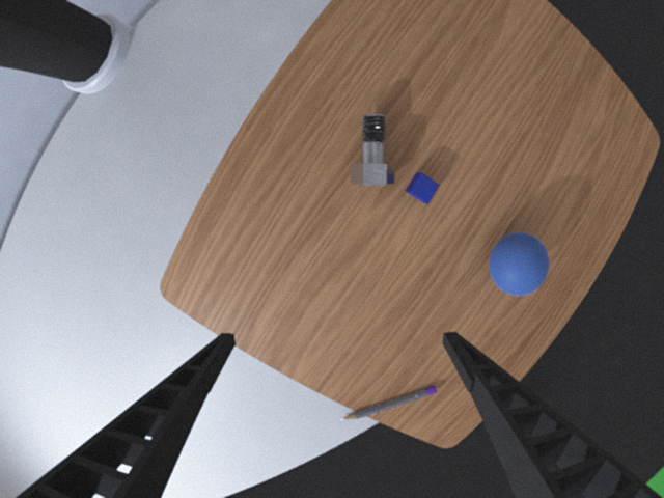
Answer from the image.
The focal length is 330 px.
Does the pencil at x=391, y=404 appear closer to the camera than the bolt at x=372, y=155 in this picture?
no

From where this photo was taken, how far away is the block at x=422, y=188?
25.5 centimetres or so.

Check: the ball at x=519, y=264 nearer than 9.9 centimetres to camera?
no

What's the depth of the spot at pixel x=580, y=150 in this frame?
About 25.9 centimetres from the camera.

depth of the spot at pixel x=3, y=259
30.2 centimetres or so.

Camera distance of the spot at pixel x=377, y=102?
Around 25.8 centimetres.

